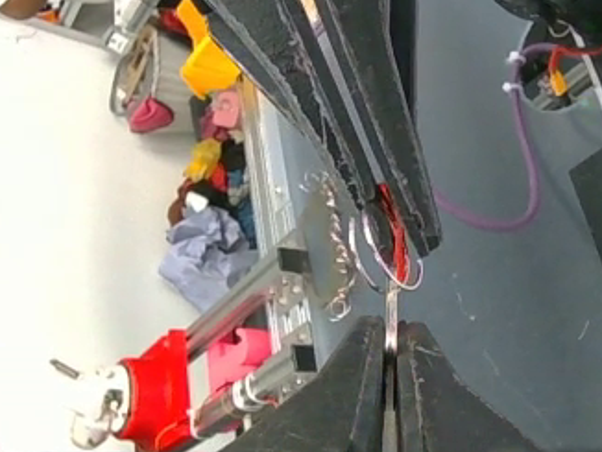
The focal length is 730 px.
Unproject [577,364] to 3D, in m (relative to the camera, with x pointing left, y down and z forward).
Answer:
(-0.202, 0.102, 0.509)

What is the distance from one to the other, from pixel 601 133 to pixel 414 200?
44.2 cm

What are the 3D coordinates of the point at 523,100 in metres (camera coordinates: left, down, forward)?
(-0.187, -0.106, 0.594)

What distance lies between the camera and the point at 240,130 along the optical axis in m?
2.687

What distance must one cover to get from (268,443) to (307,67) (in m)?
0.069

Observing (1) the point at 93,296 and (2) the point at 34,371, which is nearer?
(2) the point at 34,371

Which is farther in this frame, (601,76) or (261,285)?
(261,285)

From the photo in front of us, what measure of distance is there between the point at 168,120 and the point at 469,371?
2.377 metres

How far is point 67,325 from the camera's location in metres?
2.356

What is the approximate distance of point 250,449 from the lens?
3.20 inches

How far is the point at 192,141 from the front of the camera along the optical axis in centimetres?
296.2

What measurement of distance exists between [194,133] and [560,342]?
8.312 ft

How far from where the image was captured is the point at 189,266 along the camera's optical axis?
2521mm

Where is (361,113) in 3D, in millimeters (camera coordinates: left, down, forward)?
(-11, -20, 131)

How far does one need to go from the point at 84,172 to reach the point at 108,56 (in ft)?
1.921

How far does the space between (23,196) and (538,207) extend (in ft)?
7.329

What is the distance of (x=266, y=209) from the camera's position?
37.25 inches

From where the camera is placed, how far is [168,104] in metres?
2.793

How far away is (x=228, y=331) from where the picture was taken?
96.8 cm

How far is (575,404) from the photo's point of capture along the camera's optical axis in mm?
505

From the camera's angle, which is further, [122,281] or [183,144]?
[183,144]

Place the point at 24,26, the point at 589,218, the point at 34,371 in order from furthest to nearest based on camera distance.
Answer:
the point at 24,26 > the point at 34,371 > the point at 589,218

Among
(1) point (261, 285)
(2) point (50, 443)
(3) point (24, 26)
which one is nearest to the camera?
(1) point (261, 285)
